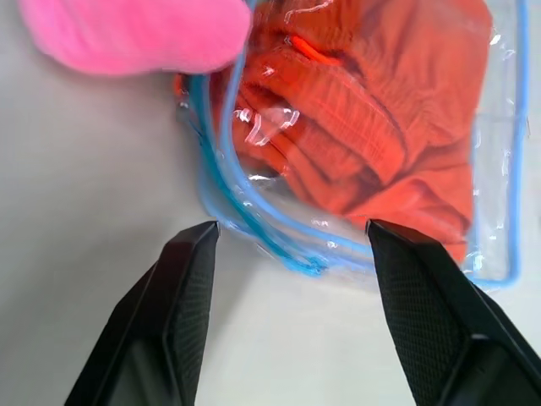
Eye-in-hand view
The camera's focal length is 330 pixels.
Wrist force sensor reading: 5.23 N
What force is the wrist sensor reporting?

The wrist sensor is reporting a force of 5.23 N.

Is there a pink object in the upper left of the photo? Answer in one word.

Yes

What depth does the camera see point 143,300 at? Reply in plain English.

From the lens, point 143,300 is about 0.064 m away.

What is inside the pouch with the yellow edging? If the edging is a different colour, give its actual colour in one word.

Blue

Is the cloth seen at 372,127 at a shallower depth than point 258,80?

no

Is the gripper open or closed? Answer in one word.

Open

Which is nearer to the camera, would you say: point 299,170 or point 198,335? Reply in plain English.

Of point 299,170 and point 198,335, the shallower in depth is point 198,335.

